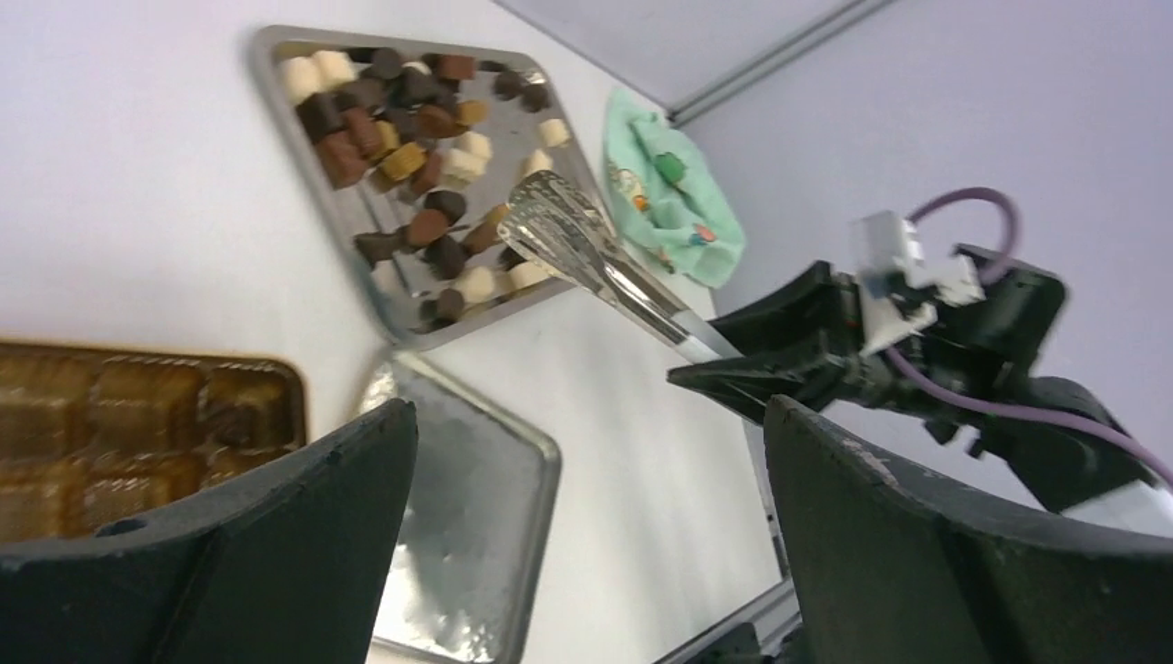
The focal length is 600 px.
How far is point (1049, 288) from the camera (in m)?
0.356
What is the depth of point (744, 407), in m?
0.420
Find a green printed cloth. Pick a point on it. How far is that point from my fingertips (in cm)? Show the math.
Where the fingertips would meet: pixel (587, 409), depth ~ 14.9 cm
Green printed cloth: pixel (670, 206), depth ~ 75.0 cm
Forward = object depth - fingertip depth = 75.0 - 14.9 = 60.1 cm
Right of the fingertips ~ 9.6 cm
Down from the fingertips ~ -17.8 cm
Straight-line distance = sqrt(forward**2 + right**2 + down**2) = sqrt(60.1**2 + 9.6**2 + (-17.8)**2) = 63.4 cm
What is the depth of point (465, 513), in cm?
43.3
